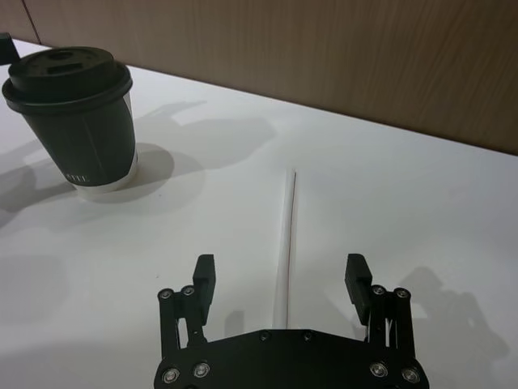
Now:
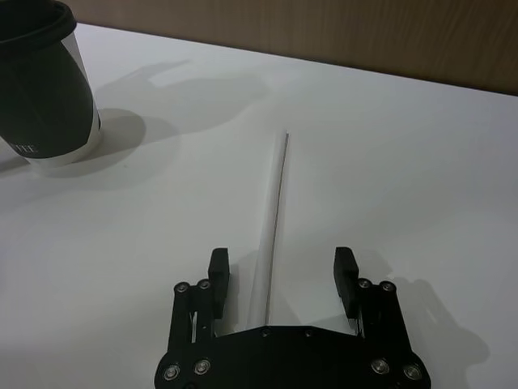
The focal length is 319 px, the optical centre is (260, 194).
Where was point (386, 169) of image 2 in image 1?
[377, 206]
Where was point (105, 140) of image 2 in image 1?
[140, 171]
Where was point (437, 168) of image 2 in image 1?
[418, 206]
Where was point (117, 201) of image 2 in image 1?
[156, 225]
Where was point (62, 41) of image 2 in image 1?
[123, 97]
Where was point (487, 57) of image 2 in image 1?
[459, 115]
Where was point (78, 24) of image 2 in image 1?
hidden
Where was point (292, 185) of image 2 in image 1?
[301, 217]
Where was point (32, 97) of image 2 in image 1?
[95, 139]
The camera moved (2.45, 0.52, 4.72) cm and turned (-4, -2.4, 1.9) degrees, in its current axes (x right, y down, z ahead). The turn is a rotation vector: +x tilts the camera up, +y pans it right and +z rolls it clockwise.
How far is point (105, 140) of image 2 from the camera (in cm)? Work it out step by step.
Match in image 1: (140, 171)
Lens distortion: small
Without the rotation = (140, 171) rotated by (4, 2.4, -1.9) degrees = (153, 153)
Parallax in x = 153 - 105 = 48 px
Pixels from centre = 153 - 260 = -107 px
Depth = (focal length × move right - pixels from centre × move ahead) / parallax = (319 × 2.45 - (-107) × 4.72) / 48 = (781.55 - (-505.04)) / 48 = 1286.59 / 48 = 26.8 cm
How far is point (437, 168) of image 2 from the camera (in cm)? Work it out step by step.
Match in image 1: (418, 206)
Lens distortion: small
Without the rotation = (418, 206) rotated by (4, 2.4, -1.9) degrees = (435, 178)
Parallax in y = 178 - 168 = 10 px
Pixels from centre = 178 - 194 = -16 px
Depth = (focal length × move down - pixels from centre × move ahead) / parallax = (319 × 0.52 - (-16) × 4.72) / 10 = (165.88 - (-75.52)) / 10 = 241.4 / 10 = 24.1 cm
